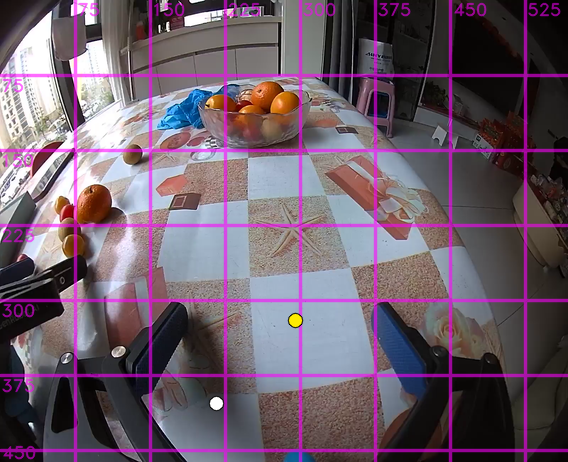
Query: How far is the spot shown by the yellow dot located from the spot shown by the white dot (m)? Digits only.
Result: 0.062
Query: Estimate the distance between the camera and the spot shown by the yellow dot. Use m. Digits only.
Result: 0.112
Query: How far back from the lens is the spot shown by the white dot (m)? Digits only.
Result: 0.084
